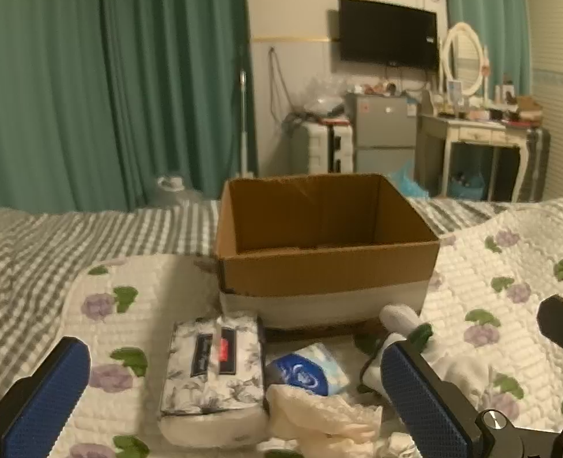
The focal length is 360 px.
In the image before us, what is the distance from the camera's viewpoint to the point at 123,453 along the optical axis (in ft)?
0.749

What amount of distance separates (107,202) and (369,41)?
1.894 m

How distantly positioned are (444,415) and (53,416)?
0.099 meters

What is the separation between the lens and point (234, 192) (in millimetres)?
464

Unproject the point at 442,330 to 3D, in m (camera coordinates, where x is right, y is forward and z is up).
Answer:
(0.194, 0.380, -0.116)

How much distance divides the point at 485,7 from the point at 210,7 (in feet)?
6.534

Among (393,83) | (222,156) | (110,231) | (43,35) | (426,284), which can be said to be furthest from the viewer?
(222,156)

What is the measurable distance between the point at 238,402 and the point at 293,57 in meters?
2.177

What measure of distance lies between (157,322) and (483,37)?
278.7 centimetres

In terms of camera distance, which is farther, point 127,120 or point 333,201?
point 127,120

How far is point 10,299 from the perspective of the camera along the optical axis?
362mm

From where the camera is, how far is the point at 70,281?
0.415 m

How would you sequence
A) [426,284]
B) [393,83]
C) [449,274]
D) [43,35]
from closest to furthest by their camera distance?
[426,284] < [449,274] < [43,35] < [393,83]

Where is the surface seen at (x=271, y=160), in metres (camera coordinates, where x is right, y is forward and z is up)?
(-0.062, 2.288, 0.443)

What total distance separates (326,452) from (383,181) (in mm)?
358

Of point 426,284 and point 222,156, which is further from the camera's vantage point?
point 222,156

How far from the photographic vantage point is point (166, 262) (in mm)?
453

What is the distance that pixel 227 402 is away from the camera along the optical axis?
23.5 centimetres

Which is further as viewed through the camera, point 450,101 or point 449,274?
point 450,101

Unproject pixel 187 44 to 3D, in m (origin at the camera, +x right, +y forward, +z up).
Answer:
(-0.549, 1.956, 1.163)

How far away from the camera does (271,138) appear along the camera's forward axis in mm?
2235

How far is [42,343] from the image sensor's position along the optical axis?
1.018 ft

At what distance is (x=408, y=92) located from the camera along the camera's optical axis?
2189 millimetres
